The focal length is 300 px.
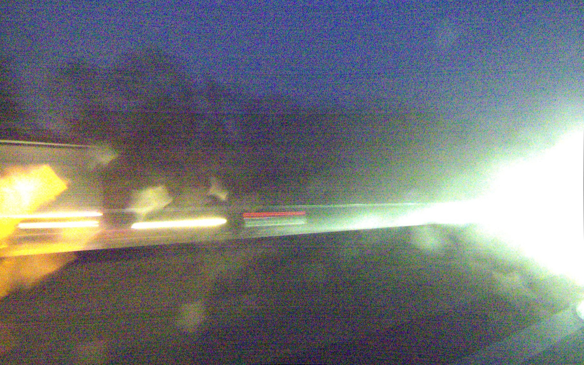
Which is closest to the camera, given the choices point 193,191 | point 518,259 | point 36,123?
point 518,259

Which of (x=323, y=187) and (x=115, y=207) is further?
(x=323, y=187)

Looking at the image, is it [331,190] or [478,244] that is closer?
[478,244]

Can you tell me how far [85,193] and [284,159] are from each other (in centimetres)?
3308

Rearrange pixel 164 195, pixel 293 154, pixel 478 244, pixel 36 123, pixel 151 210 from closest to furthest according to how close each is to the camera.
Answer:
pixel 478 244, pixel 36 123, pixel 151 210, pixel 164 195, pixel 293 154

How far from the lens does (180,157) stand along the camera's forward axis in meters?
37.7

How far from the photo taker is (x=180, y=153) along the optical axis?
123 feet

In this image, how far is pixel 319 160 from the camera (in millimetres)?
49611

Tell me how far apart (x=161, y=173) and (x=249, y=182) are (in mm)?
9767

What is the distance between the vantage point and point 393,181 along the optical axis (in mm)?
52552

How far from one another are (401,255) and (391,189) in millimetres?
48884

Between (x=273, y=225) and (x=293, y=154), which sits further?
(x=293, y=154)

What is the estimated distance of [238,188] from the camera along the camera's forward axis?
116 feet

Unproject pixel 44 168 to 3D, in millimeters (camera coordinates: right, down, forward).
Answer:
(-9685, -613, 11634)

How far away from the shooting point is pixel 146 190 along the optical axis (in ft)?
100

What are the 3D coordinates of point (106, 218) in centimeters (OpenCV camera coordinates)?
(-788, 136, 1257)

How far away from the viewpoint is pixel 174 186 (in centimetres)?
3247

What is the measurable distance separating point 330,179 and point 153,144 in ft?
80.0

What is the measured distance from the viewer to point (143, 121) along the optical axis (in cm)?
3324

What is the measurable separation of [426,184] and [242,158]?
37.3m

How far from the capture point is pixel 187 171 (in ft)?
108

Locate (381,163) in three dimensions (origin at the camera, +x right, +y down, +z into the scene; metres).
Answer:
(14.12, -3.25, 48.67)

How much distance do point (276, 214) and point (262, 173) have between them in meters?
29.3
